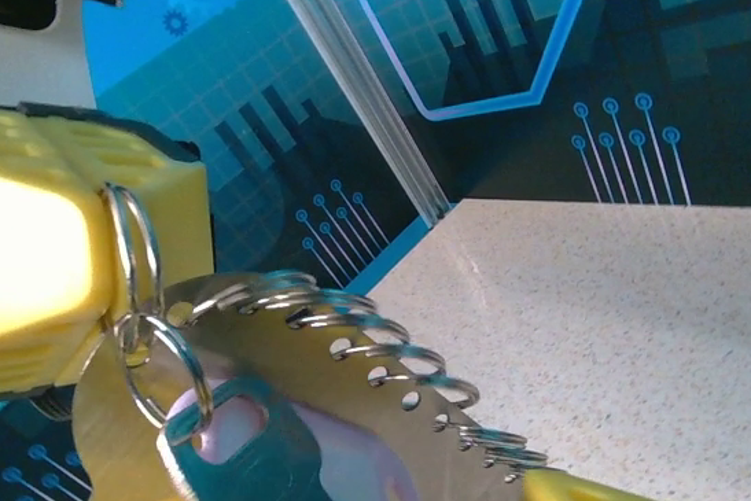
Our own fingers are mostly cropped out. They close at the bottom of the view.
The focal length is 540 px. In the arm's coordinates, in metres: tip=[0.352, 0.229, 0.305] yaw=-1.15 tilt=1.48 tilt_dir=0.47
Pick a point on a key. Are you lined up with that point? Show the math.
Key: pixel (247, 464)
Spot straight below the gripper: (399, 497)
Offset right in the picture ≈ -0.007 m
Offset up in the picture ≈ -0.011 m (measured parallel to the ground, though from here the point appears above the landing spot)
Picture right, in the arm's axes = (cos(yaw), sin(yaw)) = (cos(-1.15), sin(-1.15)) = (0.408, -0.913)
Picture up, in the arm's axes = (-sin(yaw), cos(yaw)) = (0.913, 0.408)
Move = offset right * picture right + offset up * picture up = -0.007 * (0.408, -0.913) + (-0.011) * (0.913, 0.408) = (-0.013, 0.002) m
Target = tip + move = (0.352, 0.229) + (-0.013, 0.002) = (0.339, 0.231) m
Distance to move = sqrt((-0.013)^2 + 0.002^2) = 0.013 m
Lined up (within 0.02 m)? 0.013 < 0.02, so yes
